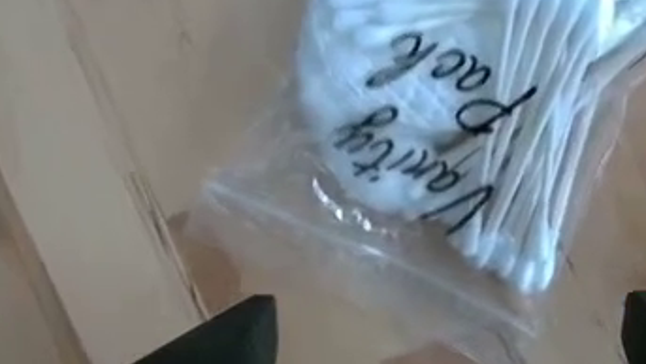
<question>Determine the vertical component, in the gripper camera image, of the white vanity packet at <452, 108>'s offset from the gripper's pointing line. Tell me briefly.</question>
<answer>Roughly 27 mm up.</answer>
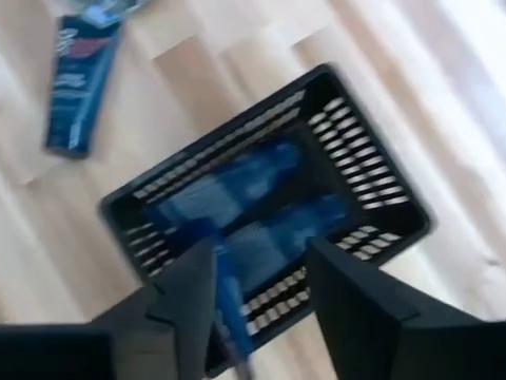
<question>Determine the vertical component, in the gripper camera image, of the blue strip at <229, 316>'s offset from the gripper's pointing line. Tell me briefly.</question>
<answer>Roughly 75 mm down.</answer>
